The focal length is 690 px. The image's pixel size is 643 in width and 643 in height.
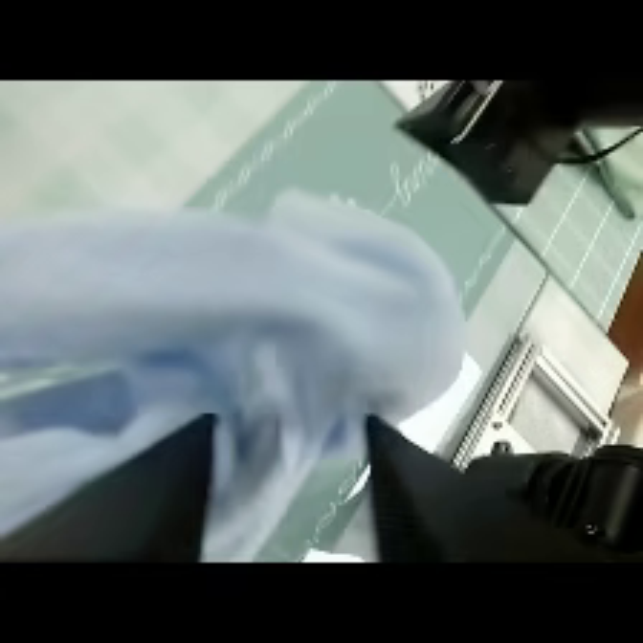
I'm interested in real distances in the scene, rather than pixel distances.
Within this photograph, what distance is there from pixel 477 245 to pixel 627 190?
10.20 inches

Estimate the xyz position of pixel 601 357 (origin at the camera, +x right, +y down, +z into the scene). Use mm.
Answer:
(316, 26, 723)

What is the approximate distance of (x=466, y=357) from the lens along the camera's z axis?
2.048 ft

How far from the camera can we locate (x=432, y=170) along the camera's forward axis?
0.661 m

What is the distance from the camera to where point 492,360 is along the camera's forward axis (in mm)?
639

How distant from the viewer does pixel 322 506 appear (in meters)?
0.516

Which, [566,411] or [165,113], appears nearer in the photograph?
[165,113]

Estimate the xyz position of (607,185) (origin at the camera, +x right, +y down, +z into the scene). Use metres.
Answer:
(0.356, -0.171, 0.798)

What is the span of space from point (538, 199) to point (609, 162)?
0.126m

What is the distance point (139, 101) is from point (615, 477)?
0.432 meters

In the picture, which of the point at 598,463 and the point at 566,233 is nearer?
the point at 598,463

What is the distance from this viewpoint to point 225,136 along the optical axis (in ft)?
1.789

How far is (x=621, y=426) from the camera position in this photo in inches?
28.18

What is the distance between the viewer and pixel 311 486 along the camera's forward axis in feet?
1.688

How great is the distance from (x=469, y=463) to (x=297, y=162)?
0.291 m

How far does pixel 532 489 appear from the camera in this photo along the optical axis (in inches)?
20.05

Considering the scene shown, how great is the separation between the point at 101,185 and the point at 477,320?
14.01 inches

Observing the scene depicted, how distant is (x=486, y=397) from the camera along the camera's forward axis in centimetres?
61.7

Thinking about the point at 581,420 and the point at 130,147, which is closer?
the point at 130,147

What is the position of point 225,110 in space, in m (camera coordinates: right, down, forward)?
(-0.059, -0.178, 0.551)

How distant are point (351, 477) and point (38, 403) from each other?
0.240m
